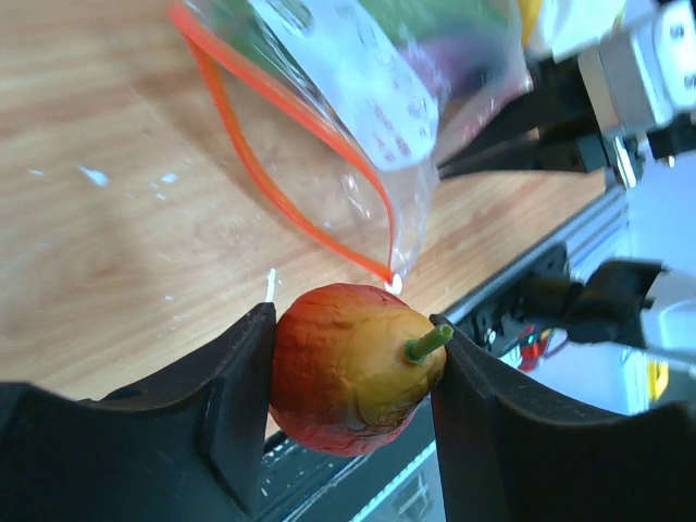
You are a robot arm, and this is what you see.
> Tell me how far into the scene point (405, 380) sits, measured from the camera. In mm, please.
Roughly 109 mm
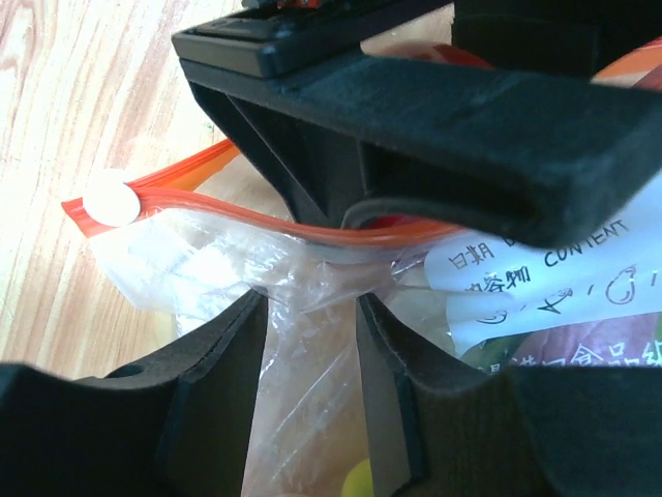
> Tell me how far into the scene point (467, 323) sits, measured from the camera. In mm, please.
Roughly 128 mm
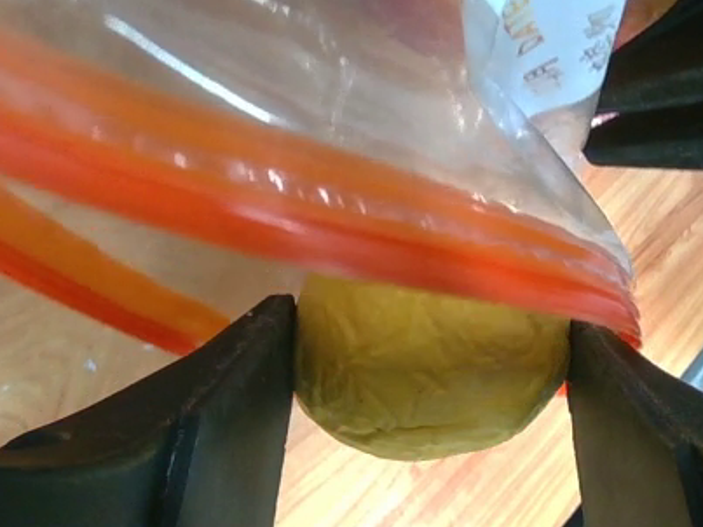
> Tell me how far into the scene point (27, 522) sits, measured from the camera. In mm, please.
Roughly 54 mm
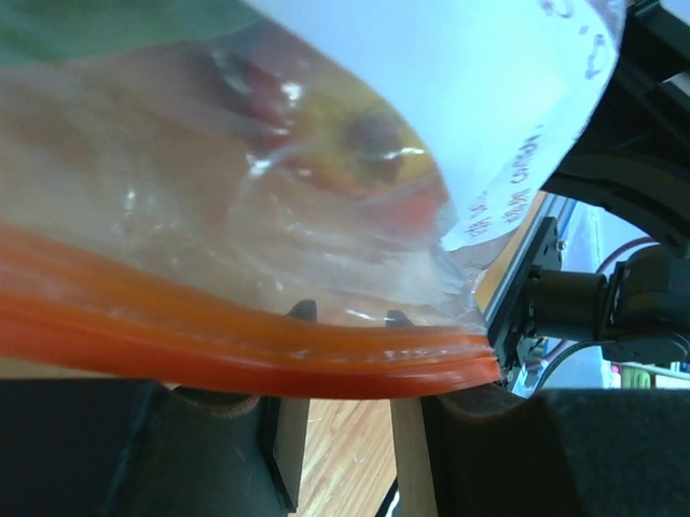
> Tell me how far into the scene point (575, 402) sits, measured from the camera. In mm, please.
Roughly 33 mm
